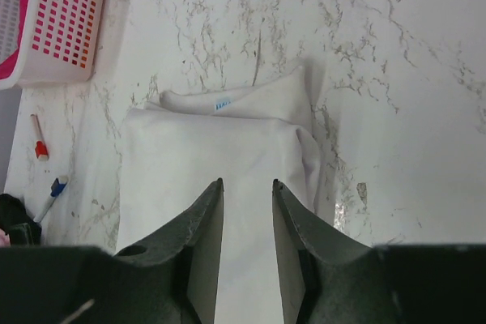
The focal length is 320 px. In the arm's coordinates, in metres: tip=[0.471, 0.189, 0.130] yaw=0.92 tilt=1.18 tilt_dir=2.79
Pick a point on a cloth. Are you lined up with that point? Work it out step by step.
Cloth: pixel (250, 140)
Spot straight below the gripper: (334, 198)
Error right in the picture ≈ -0.061 m
Error up in the picture ≈ 0.049 m
Picture right, in the arm's axes = (cos(yaw), sin(yaw)) = (cos(0.92), sin(0.92)) = (0.606, 0.796)
Picture up, in the arm's axes = (-sin(yaw), cos(yaw)) = (-0.796, 0.606)
Move = error right × picture right + error up × picture up = -0.061 × (0.606, 0.796) + 0.049 × (-0.796, 0.606) = (-0.076, -0.019) m
Goal = tip + move = (0.471, 0.189) + (-0.076, -0.019) = (0.395, 0.170) m
Distance to move = √((-0.076)² + (-0.019)²) = 0.078 m
Lined up (within 0.02 m)? 0.078 ≥ 0.02, so no
